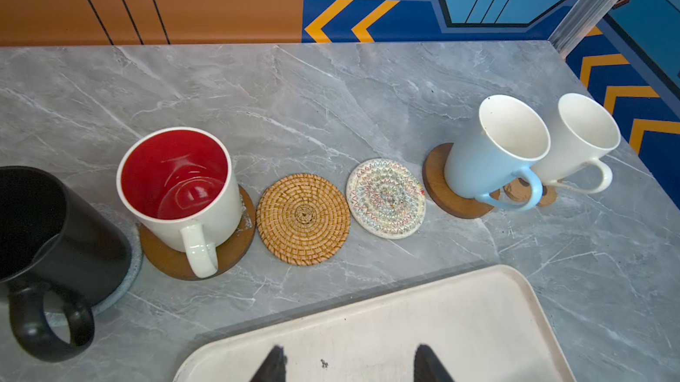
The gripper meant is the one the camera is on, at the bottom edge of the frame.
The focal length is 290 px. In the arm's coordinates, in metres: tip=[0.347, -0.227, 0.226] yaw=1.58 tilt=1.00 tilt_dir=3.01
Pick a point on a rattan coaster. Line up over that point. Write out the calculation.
Rattan coaster: at (302, 207)
Where the gripper would land: (300, 373)
Offset right in the picture ~ -0.011 m
Offset up in the picture ~ 0.158 m
Picture right, in the arm's axes = (cos(yaw), sin(yaw)) = (cos(1.58), sin(1.58)) = (-0.009, 1.000)
Picture up, in the arm's axes = (-sin(yaw), cos(yaw)) = (-1.000, -0.009)
Move = offset right * picture right + offset up * picture up = -0.011 * (-0.009, 1.000) + 0.158 * (-1.000, -0.009) = (-0.158, -0.012) m
Goal = tip + move = (0.347, -0.227) + (-0.158, -0.012) = (0.189, -0.239) m
Distance to move = sqrt((-0.158)**2 + (-0.012)**2) = 0.158 m
Lined up to begin with (within 0.02 m)? 0.158 >= 0.02, so no
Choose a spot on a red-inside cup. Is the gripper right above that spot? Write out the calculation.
Red-inside cup: at (175, 171)
Where the gripper would land: (300, 373)
Offset right in the picture ~ -0.135 m
Offset up in the picture ~ 0.158 m
Picture right, in the arm's axes = (cos(yaw), sin(yaw)) = (cos(1.58), sin(1.58)) = (-0.009, 1.000)
Picture up, in the arm's axes = (-sin(yaw), cos(yaw)) = (-1.000, -0.009)
Move = offset right * picture right + offset up * picture up = -0.135 * (-0.009, 1.000) + 0.158 * (-1.000, -0.009) = (-0.157, -0.136) m
Goal = tip + move = (0.347, -0.227) + (-0.157, -0.136) = (0.190, -0.363) m
Distance to move = sqrt((-0.157)**2 + (-0.136)**2) = 0.208 m
Lined up (within 0.02 m)? 0.208 >= 0.02, so no
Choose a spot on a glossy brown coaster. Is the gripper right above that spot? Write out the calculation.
Glossy brown coaster: at (168, 260)
Where the gripper would land: (300, 373)
Offset right in the picture ~ -0.133 m
Offset up in the picture ~ 0.090 m
Picture right, in the arm's axes = (cos(yaw), sin(yaw)) = (cos(1.58), sin(1.58)) = (-0.009, 1.000)
Picture up, in the arm's axes = (-sin(yaw), cos(yaw)) = (-1.000, -0.009)
Move = offset right * picture right + offset up * picture up = -0.133 * (-0.009, 1.000) + 0.090 * (-1.000, -0.009) = (-0.089, -0.134) m
Goal = tip + move = (0.347, -0.227) + (-0.089, -0.134) = (0.258, -0.361) m
Distance to move = sqrt((-0.089)**2 + (-0.134)**2) = 0.161 m
Lined up (within 0.02 m)? 0.161 >= 0.02, so no
